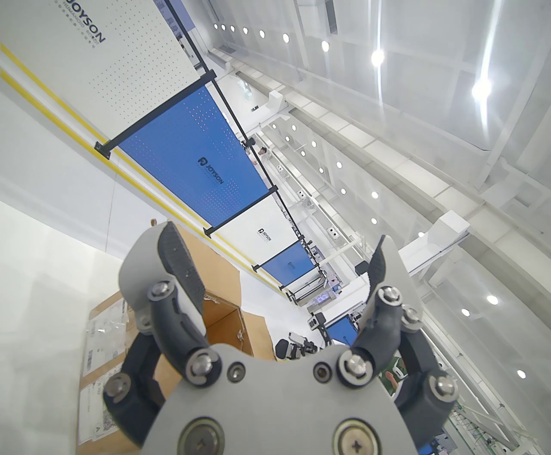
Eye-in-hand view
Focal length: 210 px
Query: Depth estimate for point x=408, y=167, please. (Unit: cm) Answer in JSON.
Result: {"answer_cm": 458.3}
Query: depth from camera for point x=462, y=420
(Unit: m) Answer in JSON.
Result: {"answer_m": 4.970}
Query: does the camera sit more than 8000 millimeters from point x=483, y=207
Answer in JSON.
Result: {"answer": false}
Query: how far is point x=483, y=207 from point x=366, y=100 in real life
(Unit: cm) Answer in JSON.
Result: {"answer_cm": 342.0}
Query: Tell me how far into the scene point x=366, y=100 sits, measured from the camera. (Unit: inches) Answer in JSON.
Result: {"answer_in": 191.1}
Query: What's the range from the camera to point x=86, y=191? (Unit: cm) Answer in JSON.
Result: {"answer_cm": 133.7}
